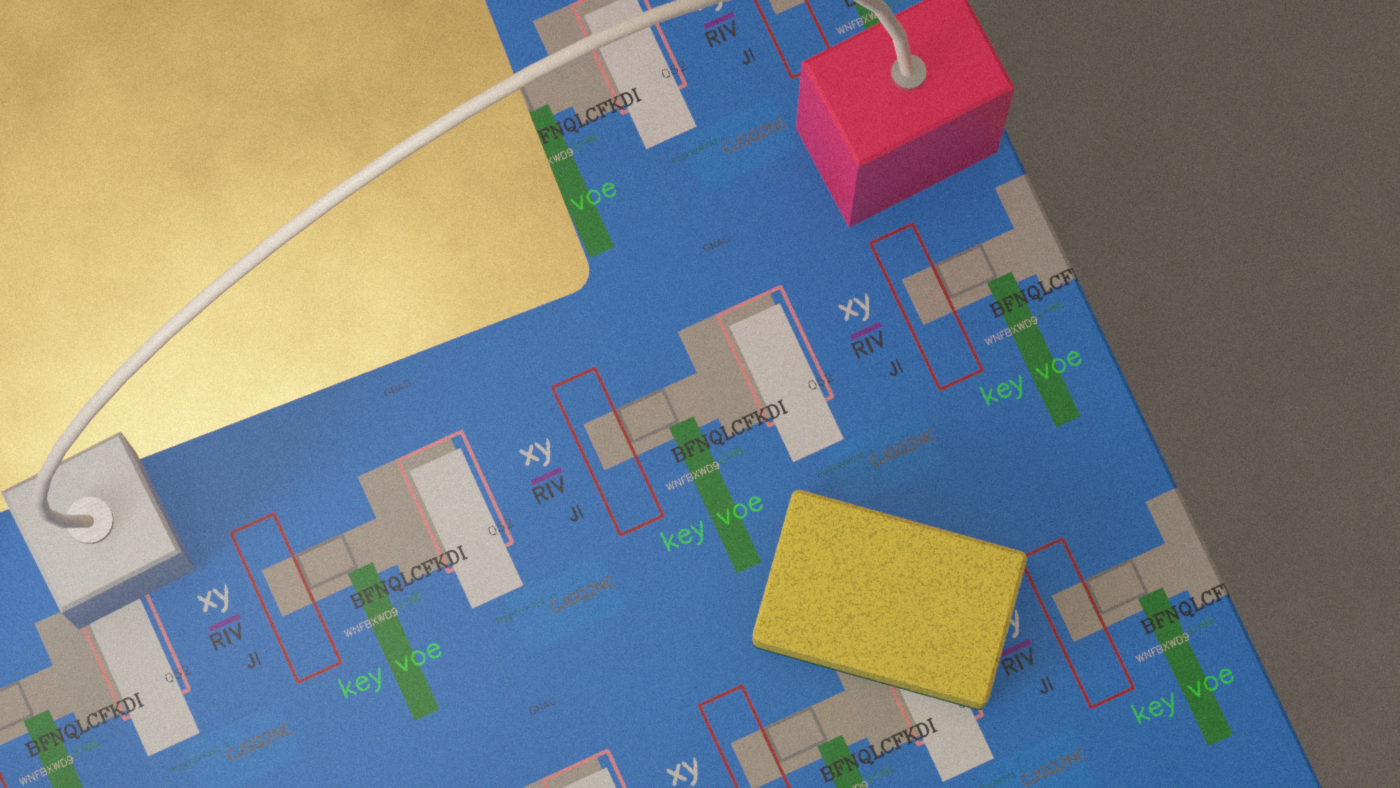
* **which farther the spot at pixel (1353, 112) or the spot at pixel (927, 30):** The spot at pixel (1353, 112).
* **far object the spot at pixel (987, 25) vs the sponge located at (889, 600):** The spot at pixel (987, 25).
* **spatial distance the spot at pixel (442, 654) to the sponge located at (889, 600):** 0.21 m.
* **camera range to the spot at pixel (607, 670):** 2.32 m.
* **the spot at pixel (442, 654) camera distance:** 2.32 m.
* **sensor-to-spot at pixel (937, 635) distance:** 2.29 m.
